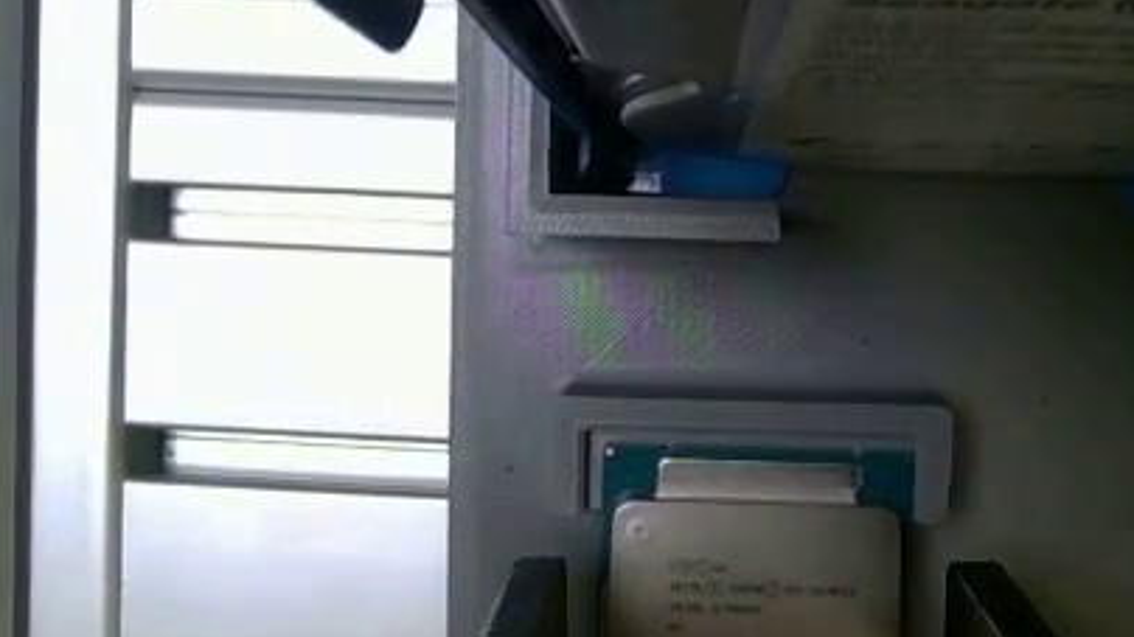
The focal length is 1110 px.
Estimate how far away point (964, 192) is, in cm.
16.5
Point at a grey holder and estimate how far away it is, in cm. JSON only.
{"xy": [927, 427], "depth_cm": 15.5}
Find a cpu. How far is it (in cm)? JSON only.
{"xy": [753, 629], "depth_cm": 15.3}
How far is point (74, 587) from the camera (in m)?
0.176
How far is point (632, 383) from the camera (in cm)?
16.5
